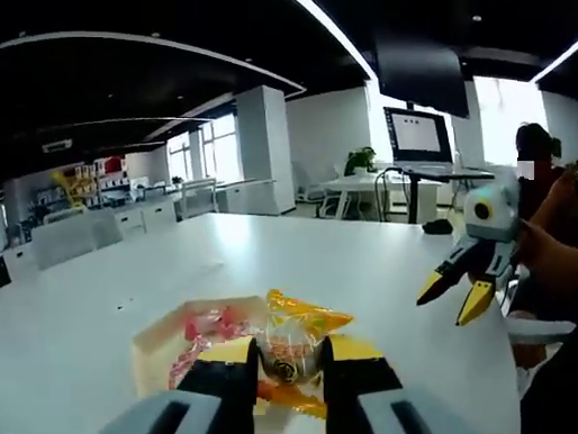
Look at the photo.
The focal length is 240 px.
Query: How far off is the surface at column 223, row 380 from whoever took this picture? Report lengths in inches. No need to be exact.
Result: 3 in or so.
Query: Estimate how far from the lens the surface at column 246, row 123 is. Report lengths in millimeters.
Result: About 4108 mm from the camera.
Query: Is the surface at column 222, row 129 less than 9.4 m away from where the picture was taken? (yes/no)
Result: Yes
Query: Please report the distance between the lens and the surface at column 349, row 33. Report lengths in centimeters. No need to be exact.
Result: About 237 cm.
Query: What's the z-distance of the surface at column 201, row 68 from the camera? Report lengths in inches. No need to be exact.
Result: Its depth is about 118 in.
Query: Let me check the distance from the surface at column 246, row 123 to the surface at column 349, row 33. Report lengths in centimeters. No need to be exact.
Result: Approximately 244 cm.
